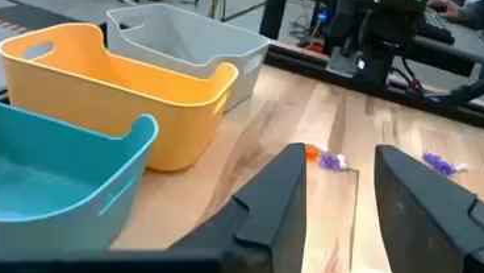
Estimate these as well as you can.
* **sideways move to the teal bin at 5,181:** 24 cm to the left
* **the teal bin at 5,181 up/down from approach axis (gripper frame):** 13 cm down
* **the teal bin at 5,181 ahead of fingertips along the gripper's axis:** 19 cm
